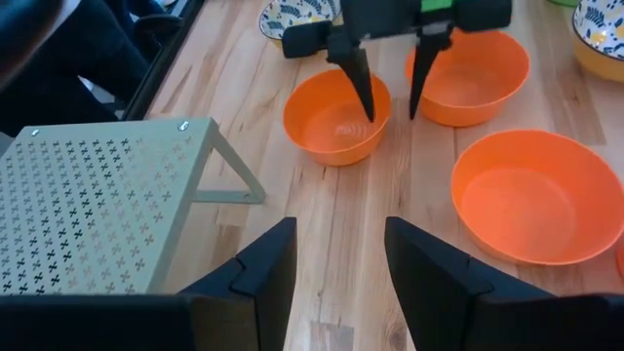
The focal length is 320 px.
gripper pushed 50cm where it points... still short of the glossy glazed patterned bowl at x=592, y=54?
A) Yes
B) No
B
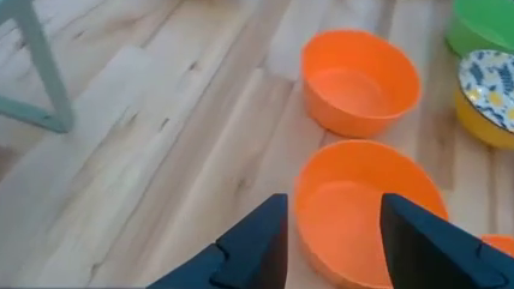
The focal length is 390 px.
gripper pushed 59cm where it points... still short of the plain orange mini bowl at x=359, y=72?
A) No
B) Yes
A
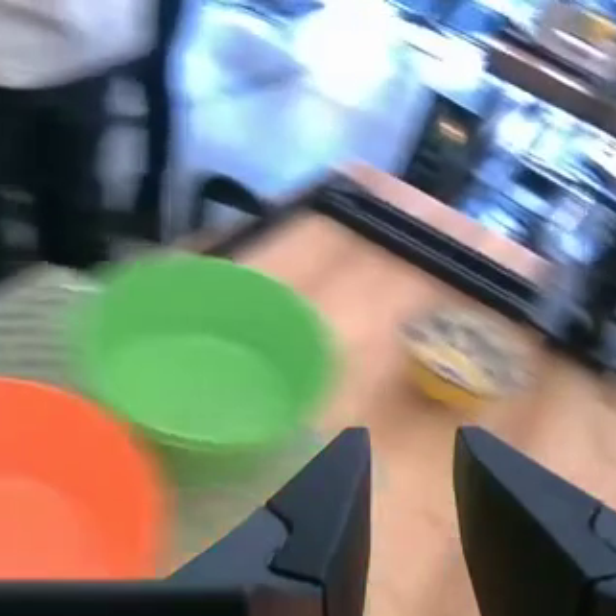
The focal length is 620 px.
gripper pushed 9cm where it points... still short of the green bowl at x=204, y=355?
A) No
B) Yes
B
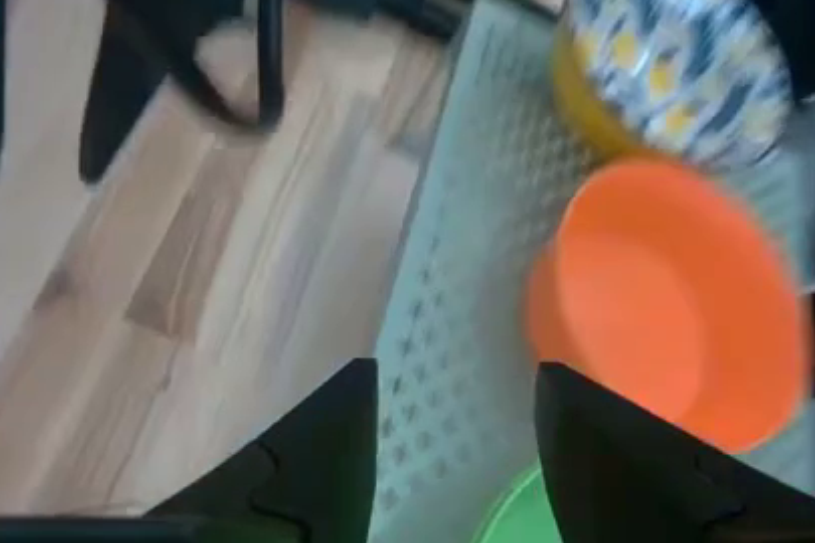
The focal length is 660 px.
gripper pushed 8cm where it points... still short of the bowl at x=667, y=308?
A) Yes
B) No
A
